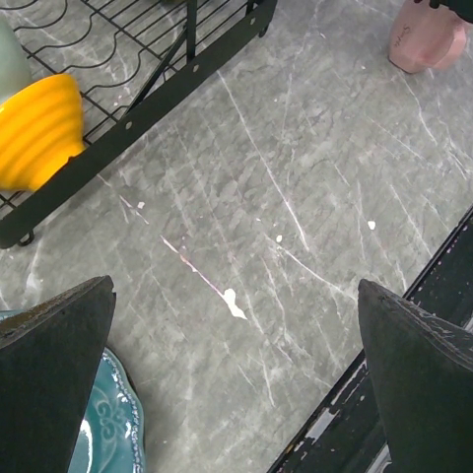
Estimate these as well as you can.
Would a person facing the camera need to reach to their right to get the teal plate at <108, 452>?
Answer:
yes
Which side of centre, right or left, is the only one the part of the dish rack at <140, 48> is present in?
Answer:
left
